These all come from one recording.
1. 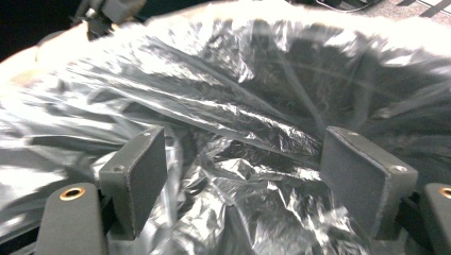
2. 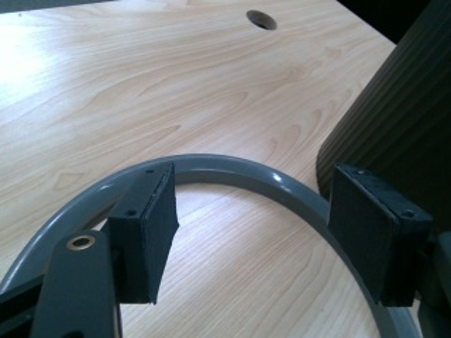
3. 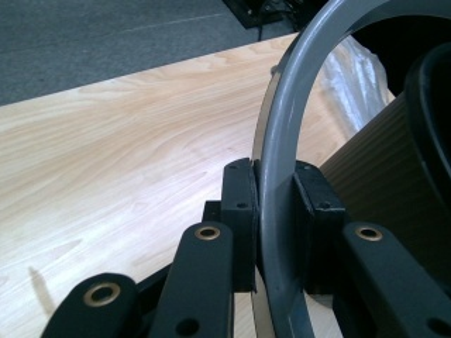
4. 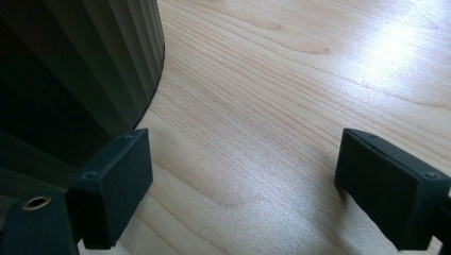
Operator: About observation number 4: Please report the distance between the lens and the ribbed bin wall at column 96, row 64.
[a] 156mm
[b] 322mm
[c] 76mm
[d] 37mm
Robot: [c] 76mm
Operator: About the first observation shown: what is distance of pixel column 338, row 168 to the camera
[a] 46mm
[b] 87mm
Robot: [b] 87mm
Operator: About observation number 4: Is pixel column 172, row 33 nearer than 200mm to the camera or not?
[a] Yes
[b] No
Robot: [a] Yes
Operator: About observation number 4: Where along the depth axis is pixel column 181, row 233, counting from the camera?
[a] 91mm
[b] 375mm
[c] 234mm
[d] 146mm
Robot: [a] 91mm
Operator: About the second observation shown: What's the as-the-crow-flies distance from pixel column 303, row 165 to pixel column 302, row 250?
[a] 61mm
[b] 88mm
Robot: [b] 88mm
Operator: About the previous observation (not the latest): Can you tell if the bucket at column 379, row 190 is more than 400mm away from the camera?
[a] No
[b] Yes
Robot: [a] No
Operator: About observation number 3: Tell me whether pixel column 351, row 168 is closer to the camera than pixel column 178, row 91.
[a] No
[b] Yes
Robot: [b] Yes
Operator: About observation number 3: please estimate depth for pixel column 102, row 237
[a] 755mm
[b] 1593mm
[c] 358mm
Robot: [c] 358mm
